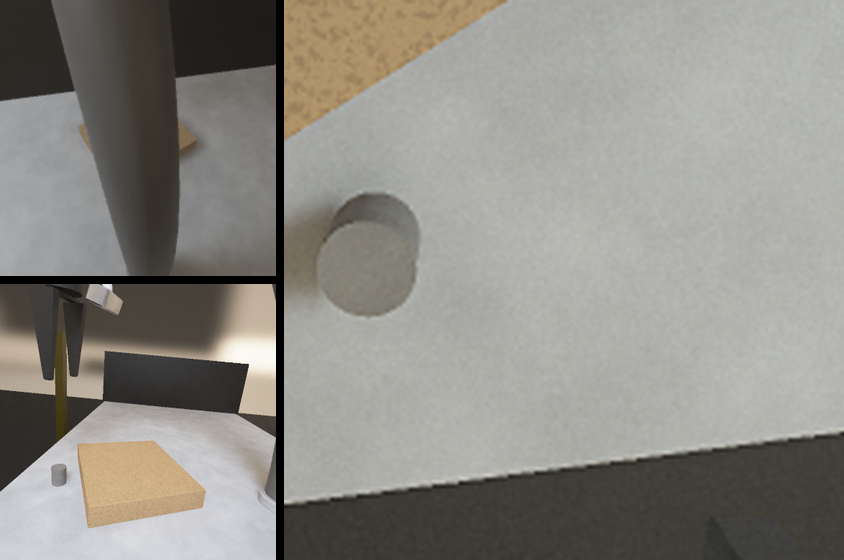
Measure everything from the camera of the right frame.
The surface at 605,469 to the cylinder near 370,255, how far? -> 35 inches
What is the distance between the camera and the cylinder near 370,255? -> 12 inches
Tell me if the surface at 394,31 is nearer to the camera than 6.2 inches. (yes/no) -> no
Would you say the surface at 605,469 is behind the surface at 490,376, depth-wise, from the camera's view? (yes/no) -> yes
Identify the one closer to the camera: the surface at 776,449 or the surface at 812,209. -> the surface at 812,209
